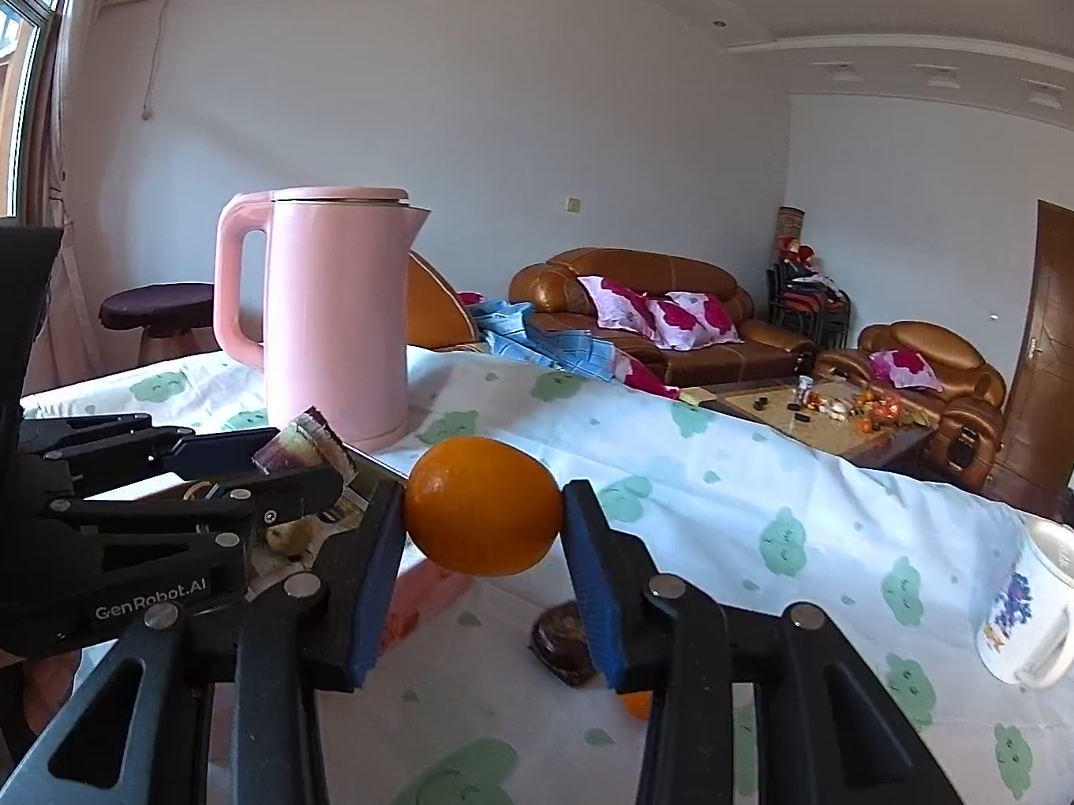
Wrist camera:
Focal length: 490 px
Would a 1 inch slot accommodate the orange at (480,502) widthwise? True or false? False
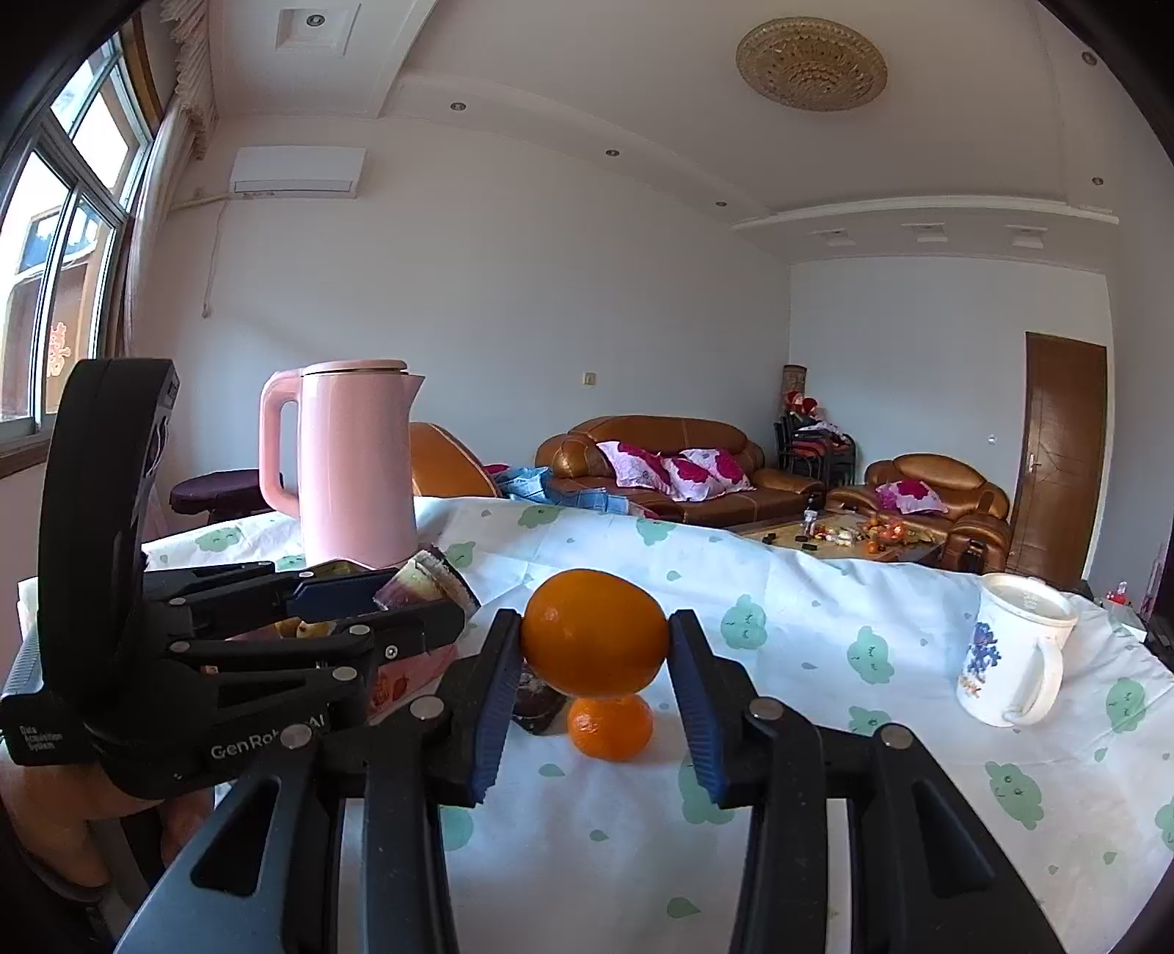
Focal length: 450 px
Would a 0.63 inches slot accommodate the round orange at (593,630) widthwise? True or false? False
